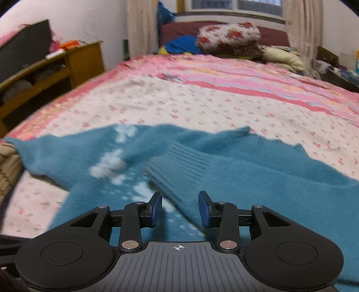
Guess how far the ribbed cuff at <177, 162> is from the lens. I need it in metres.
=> around 0.225 meters
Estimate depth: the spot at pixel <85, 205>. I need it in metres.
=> around 0.163 meters
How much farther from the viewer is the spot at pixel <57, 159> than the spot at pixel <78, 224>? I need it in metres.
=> around 0.147 meters
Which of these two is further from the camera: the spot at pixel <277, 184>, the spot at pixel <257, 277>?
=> the spot at pixel <277, 184>
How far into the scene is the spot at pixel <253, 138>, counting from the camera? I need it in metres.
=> around 0.266 meters
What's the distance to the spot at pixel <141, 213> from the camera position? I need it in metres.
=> around 0.090 meters
